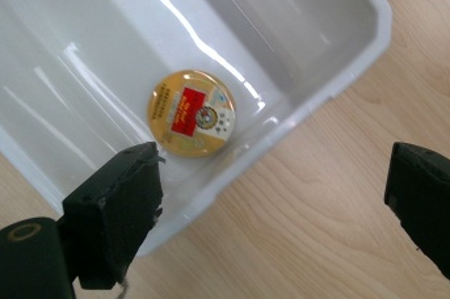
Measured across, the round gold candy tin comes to 7.1 centimeters.
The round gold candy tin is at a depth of 23.6 centimeters.
